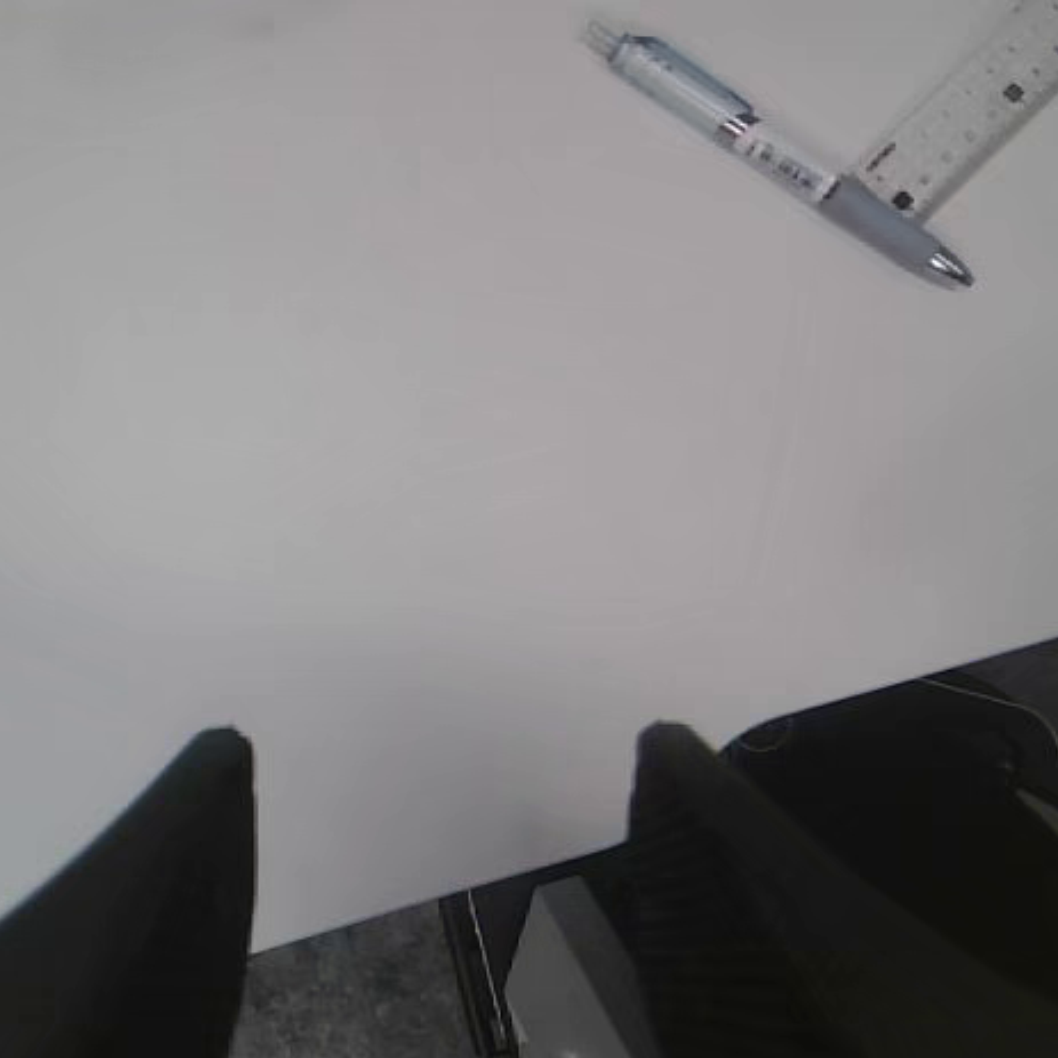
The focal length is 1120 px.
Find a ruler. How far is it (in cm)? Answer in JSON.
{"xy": [960, 124], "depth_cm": 37.3}
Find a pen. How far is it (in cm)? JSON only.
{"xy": [645, 62], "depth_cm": 36.5}
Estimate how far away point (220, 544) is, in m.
0.357
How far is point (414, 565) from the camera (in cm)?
36.0
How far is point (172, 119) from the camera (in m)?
0.366
